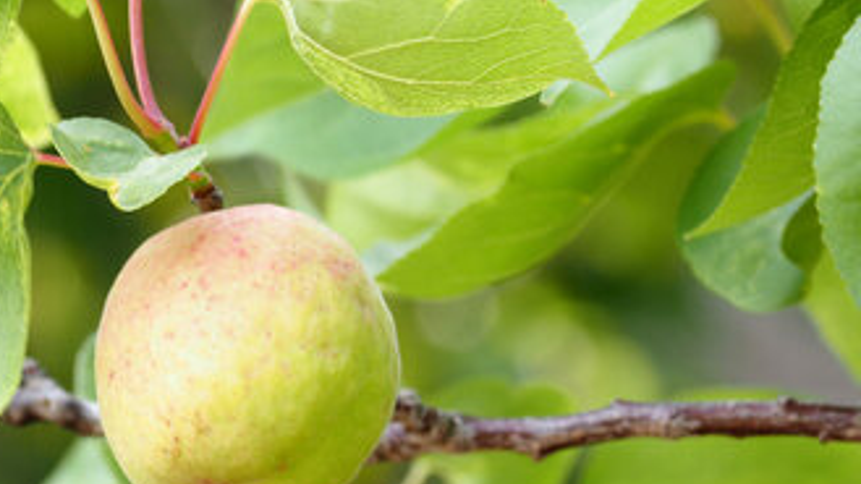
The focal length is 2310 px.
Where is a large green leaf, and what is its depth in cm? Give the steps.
Location: (532, 189)
Edge pixels: (380, 281), (728, 71)
Span in pixels = √((728 - 380)² + (281 - 71)²) = 406 px
Physical span ≈ 6.7 cm
Distance = focal length × physical span / span in pixels = 2310 × 6.7 / 406 = 38.1 cm
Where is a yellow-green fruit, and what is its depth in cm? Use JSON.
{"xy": [244, 367], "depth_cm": 29.4}
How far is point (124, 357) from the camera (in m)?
0.303
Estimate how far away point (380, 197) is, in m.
0.474
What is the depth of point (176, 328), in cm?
29.7
